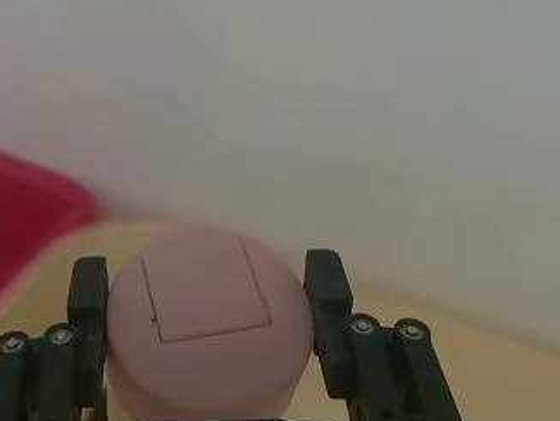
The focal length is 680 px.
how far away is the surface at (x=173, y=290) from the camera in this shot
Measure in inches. I'd estimate 6.3 in.
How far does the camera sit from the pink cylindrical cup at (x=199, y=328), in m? Approximately 0.154 m.
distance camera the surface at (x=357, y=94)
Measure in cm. About 27.9 cm.
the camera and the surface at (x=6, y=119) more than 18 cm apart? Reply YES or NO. YES
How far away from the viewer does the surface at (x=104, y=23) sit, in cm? Maybe 30.3 cm.
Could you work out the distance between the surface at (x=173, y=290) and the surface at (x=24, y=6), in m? About 0.217 m.
